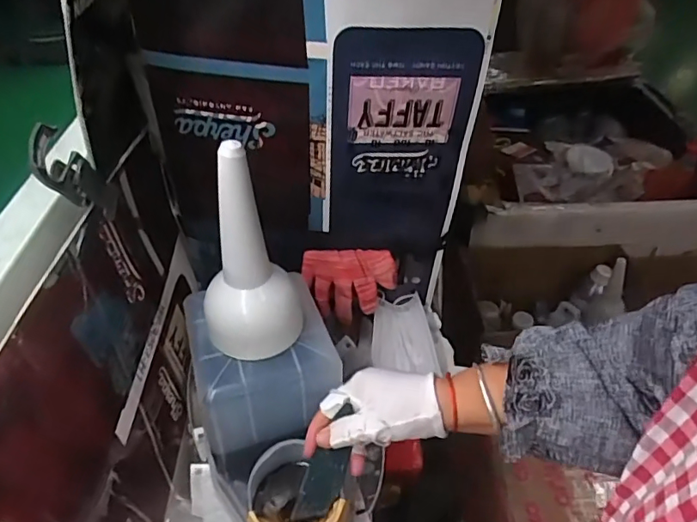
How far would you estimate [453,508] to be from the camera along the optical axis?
3.761ft

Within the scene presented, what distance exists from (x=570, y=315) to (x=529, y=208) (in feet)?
1.062

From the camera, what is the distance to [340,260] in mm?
629

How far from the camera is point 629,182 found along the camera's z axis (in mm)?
1513

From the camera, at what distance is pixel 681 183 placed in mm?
1569

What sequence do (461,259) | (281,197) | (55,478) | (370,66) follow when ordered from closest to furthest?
(55,478), (370,66), (281,197), (461,259)

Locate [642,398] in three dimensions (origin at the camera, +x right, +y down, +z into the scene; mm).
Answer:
(213, 100, 370)

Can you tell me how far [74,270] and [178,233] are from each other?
232 millimetres

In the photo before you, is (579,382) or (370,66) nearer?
(579,382)

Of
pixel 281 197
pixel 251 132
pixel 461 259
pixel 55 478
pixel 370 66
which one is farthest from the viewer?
pixel 461 259

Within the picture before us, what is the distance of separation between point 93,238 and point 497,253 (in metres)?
1.157

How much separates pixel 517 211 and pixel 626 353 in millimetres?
978

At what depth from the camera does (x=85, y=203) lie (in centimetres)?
45.5

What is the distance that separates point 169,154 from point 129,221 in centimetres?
9.4

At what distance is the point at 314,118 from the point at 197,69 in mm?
120

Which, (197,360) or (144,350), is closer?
(197,360)

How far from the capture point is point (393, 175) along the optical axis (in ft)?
1.866

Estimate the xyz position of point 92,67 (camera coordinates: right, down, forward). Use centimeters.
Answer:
(-25.4, -19.3, 50.7)

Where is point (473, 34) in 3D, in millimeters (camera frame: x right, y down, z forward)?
(112, -204, 459)

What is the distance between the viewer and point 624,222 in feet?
4.397

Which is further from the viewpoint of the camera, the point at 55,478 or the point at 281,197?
the point at 281,197

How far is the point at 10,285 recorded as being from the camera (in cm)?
36.3

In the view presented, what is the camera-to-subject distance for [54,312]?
0.390 metres
